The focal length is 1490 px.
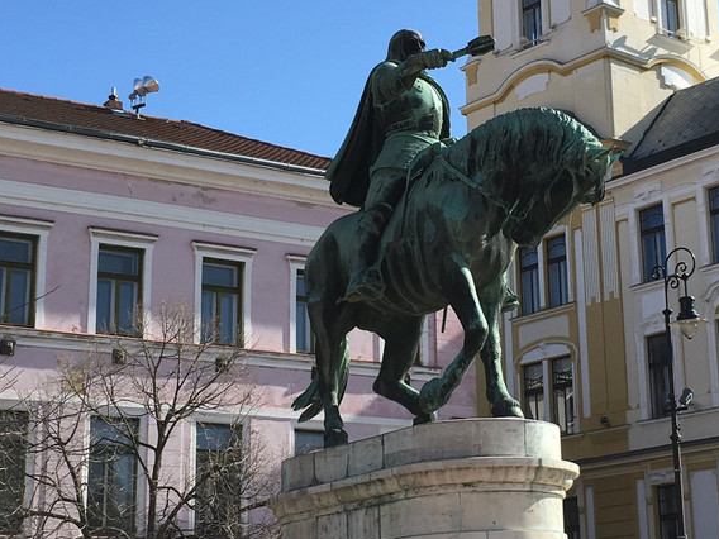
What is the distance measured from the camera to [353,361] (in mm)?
32251

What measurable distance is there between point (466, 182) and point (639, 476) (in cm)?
2615

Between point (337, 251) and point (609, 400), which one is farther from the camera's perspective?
point (609, 400)

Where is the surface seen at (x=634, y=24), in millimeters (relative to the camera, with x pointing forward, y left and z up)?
(41946, -7832, 6973)

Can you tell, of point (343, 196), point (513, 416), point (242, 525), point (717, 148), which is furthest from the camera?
point (717, 148)

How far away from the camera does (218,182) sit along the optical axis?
105 feet

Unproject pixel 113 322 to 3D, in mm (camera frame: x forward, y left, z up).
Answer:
(30410, 4919, -1043)

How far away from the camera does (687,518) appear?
3410 centimetres

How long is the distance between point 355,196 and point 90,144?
18.8 meters

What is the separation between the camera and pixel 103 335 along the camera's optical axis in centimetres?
2994

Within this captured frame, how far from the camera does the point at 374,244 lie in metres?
11.3

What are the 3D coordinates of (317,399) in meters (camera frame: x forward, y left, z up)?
(12.38, 0.34, -1.06)

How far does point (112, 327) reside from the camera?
30.4 meters

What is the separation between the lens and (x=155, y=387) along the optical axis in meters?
25.5

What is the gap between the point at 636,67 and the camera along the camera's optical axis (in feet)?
135

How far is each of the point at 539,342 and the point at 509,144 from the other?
29.1 m

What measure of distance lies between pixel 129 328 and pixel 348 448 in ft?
66.5

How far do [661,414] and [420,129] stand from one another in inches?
981

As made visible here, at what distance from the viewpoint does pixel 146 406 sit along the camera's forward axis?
88.2 ft

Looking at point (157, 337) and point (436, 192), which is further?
point (157, 337)

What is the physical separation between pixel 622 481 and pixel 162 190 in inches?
518

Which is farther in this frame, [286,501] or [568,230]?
[568,230]

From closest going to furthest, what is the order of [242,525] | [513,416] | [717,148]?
[513,416]
[242,525]
[717,148]
